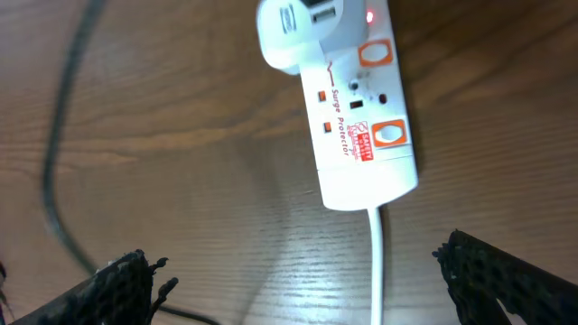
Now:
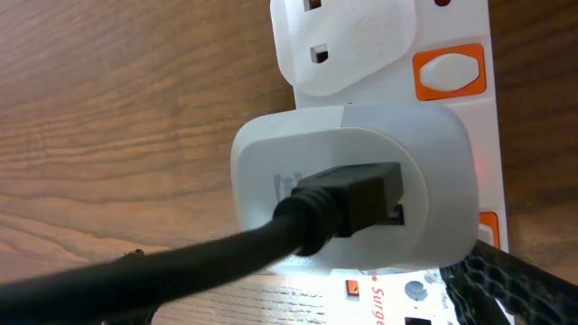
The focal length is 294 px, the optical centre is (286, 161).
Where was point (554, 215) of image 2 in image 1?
[422, 49]
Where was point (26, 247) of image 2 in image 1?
[84, 164]
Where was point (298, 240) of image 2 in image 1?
on the gripper
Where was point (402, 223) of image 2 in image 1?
[334, 14]
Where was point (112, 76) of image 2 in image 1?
[164, 19]
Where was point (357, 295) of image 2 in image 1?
[324, 99]
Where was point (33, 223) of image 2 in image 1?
[92, 142]
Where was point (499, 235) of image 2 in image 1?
[391, 50]
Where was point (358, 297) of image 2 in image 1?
[325, 100]
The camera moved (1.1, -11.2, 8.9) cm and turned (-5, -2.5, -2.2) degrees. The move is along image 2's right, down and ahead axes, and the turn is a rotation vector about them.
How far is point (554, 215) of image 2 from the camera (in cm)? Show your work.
Match in image 1: (422, 49)
Lens distortion: small
Without the rotation = (422, 49) rotated by (5, 2.5, 2.2) degrees = (449, 22)
Parallax in y = 22 − 215 = -193 px
Pixels from centre = 22 − 161 = -139 px
Depth = (focal length × move down − pixels from centre × move ahead) / parallax = (294 × (-11.2) − (-139) × 8.9) / (-193) = (-3292.8 − (-1237.1)) / (-193) = -2055.7 / (-193) = 10.7 cm
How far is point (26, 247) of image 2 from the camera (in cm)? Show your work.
Match in image 1: (84, 164)
Lens distortion: small
Without the rotation = (84, 164) rotated by (5, 2.5, 2.2) degrees = (102, 131)
Parallax in y = 131 − 247 = -116 px
Pixels from centre = 131 − 161 = -30 px
Depth = (focal length × move down − pixels from centre × move ahead) / parallax = (294 × (-11.2) − (-30) × 8.9) / (-116) = (-3292.8 − (-267)) / (-116) = -3025.8 / (-116) = 26.1 cm
